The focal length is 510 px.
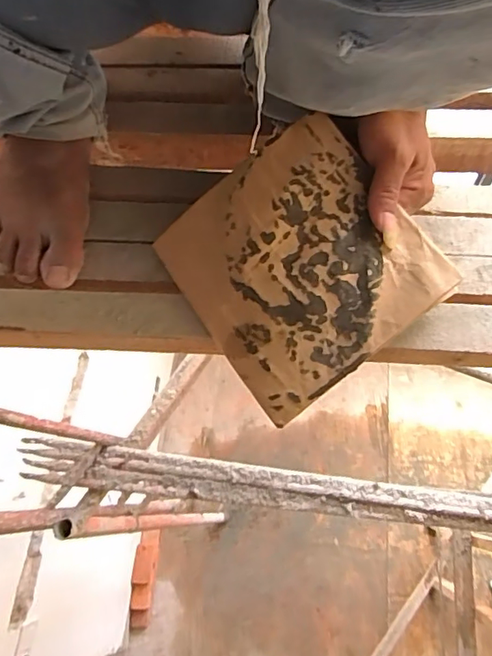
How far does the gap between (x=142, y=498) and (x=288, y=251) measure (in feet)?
4.519

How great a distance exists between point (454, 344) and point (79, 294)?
0.297 m

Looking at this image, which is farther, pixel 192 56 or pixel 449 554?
pixel 449 554

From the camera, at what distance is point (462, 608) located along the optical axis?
1823mm

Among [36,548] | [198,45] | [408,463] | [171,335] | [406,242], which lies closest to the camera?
[406,242]

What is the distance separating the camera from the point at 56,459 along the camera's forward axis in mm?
1258

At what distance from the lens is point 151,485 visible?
1.208 meters

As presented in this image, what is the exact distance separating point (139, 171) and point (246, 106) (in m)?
0.116

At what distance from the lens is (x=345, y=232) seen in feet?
1.172

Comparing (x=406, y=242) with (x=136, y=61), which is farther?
(x=136, y=61)

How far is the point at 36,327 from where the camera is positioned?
0.421 m

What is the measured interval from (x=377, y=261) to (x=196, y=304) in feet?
0.464

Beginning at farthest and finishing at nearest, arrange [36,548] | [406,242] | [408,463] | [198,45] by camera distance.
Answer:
[408,463]
[36,548]
[198,45]
[406,242]

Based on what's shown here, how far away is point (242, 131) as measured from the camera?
45.6cm

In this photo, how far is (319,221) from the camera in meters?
0.361

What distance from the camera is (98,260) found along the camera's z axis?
1.446 ft

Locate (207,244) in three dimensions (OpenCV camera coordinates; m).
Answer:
(-0.027, -0.064, 0.383)

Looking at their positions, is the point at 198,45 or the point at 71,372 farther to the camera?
the point at 71,372

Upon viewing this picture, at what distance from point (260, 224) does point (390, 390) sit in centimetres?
266.0

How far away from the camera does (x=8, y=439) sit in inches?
49.69

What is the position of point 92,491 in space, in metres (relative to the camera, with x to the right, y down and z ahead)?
(-0.333, 0.358, 1.249)

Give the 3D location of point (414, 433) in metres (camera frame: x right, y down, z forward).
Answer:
(0.944, 0.572, 2.783)

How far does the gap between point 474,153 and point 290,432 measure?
2.539 meters
